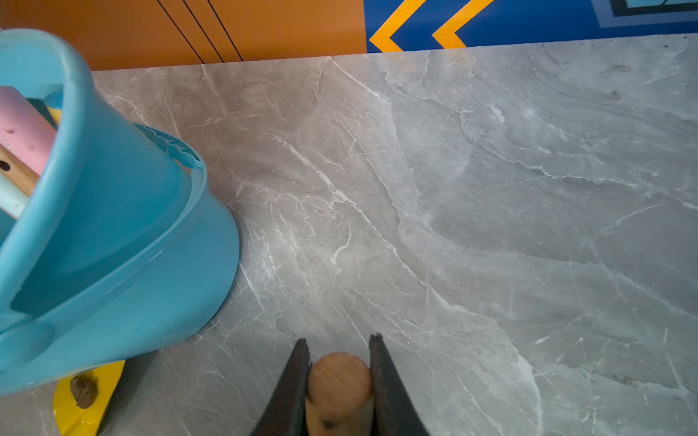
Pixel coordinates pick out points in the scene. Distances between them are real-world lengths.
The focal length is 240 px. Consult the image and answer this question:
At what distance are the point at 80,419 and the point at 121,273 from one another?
246 millimetres

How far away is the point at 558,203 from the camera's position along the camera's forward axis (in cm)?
22.9

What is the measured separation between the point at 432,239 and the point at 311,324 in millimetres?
140

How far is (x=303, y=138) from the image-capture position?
0.307m

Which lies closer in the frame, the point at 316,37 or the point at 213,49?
the point at 316,37

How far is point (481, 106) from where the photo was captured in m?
0.277

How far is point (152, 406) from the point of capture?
236mm

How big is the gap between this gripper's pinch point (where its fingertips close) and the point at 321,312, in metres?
0.147

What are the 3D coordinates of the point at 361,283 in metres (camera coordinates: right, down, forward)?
(0.019, 0.064, 0.238)

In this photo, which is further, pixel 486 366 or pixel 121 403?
pixel 121 403

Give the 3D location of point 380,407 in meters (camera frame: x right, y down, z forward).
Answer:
(0.011, 0.050, 0.067)

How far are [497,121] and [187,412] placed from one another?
1.360 ft

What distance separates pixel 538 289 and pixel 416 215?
0.384ft

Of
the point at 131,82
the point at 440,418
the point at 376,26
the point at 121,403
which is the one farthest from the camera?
the point at 131,82

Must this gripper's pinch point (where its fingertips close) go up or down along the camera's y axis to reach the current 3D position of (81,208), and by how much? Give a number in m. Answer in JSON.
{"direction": "up", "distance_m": 0.052}

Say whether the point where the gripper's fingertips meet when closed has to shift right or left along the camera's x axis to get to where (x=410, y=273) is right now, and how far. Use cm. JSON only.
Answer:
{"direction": "right", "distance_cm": 6.5}

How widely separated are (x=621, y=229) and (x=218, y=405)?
39.0cm

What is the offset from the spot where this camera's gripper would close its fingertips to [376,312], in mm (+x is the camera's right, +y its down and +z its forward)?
(31, 35, 132)

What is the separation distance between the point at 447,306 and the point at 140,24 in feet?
1.766

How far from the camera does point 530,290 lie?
21.1 centimetres

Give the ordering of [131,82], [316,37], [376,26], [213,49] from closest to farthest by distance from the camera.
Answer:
[376,26], [316,37], [213,49], [131,82]

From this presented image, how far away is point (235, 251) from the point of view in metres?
0.257

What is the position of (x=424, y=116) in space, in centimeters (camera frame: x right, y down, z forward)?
(9.7, -10.6, 28.6)

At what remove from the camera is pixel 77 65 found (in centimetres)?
12.3

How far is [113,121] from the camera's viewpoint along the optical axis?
0.435 ft

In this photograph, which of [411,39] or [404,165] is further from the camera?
[411,39]

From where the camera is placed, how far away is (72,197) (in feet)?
0.348
